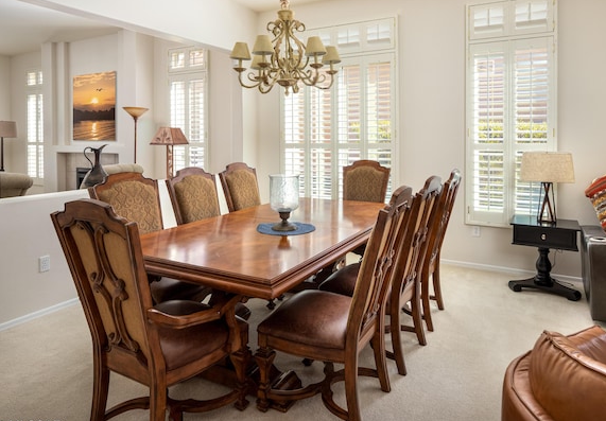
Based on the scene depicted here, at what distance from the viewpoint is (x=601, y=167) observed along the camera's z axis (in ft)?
12.7

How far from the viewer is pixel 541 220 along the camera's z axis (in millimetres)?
3902

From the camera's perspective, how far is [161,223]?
114 inches

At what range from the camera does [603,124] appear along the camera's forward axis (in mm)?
3840

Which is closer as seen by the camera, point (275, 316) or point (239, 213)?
point (275, 316)

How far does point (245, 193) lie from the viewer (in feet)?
12.3

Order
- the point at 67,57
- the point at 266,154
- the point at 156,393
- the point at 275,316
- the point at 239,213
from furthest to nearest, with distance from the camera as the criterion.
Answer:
1. the point at 67,57
2. the point at 266,154
3. the point at 239,213
4. the point at 275,316
5. the point at 156,393

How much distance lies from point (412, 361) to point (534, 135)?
8.67ft

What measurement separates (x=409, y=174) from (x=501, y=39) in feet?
5.06

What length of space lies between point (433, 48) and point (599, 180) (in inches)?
78.7

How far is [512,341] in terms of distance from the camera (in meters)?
2.85

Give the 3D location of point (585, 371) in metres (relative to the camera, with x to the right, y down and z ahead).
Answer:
(0.55, 0.32, 0.86)

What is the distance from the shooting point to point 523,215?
4114 millimetres

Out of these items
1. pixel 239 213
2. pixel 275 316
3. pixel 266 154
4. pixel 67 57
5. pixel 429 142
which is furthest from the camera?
pixel 67 57

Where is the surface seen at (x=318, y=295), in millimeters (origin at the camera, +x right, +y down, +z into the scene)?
(82, 439, 2286)

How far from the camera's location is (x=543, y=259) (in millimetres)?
3833

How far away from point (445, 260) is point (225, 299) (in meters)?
3.37

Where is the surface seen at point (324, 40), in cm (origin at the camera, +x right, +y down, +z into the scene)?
(24, -195, 508)

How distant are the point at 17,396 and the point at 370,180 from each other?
124 inches

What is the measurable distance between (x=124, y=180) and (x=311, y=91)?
3.00 metres

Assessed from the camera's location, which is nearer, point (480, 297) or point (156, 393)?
point (156, 393)

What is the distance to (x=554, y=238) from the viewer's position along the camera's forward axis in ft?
12.1

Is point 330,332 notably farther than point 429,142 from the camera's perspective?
No
